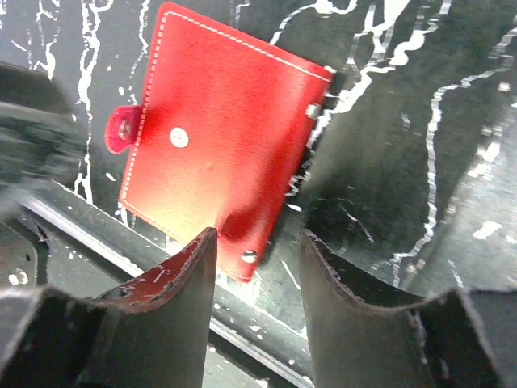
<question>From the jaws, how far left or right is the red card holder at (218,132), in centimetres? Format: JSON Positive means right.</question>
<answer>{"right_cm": -1.7}</answer>
